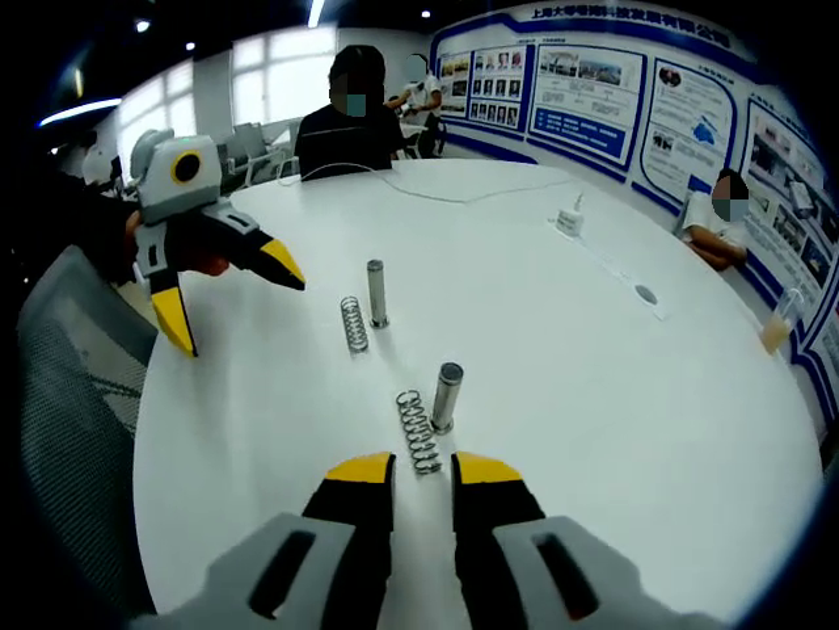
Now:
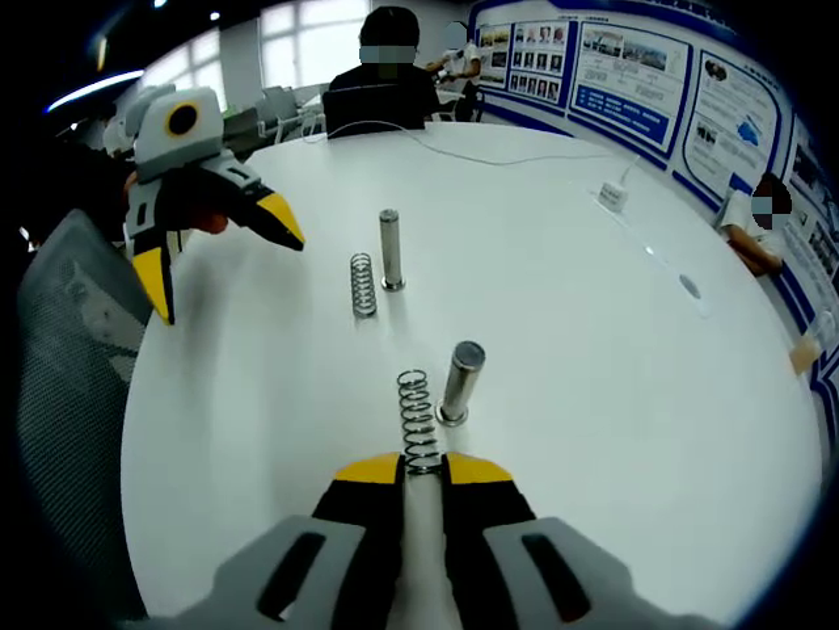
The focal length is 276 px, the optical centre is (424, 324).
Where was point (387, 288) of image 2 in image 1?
[374, 326]
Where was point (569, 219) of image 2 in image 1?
[529, 249]
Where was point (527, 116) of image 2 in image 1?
[488, 143]
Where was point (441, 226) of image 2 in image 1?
[415, 267]
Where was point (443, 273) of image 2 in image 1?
[421, 310]
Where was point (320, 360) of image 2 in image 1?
[325, 390]
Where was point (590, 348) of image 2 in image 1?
[552, 361]
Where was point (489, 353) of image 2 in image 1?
[466, 373]
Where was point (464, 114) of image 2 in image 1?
[427, 146]
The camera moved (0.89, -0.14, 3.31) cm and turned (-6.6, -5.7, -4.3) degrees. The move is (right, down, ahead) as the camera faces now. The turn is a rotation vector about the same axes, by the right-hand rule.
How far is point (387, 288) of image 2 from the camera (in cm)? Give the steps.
Match in image 1: (374, 326)
Lens distortion: small
Corrected for the turn = (374, 326) rotated by (6.6, 5.7, 4.3) degrees = (403, 292)
Disparity in x = 403 - 387 = 16 px
Pixels from centre = 403 - 424 = -21 px
Depth = (focal length * move right - pixels from centre * move ahead) / disparity = (276 * 0.89 - (-21) * 3.31) / 16 = (245.64 - (-69.51)) / 16 = 315.15 / 16 = 19.7 cm
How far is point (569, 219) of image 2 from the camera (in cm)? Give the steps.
Match in image 1: (529, 249)
Lens distortion: too large to triangulate
Depth ≈ 27.5 cm
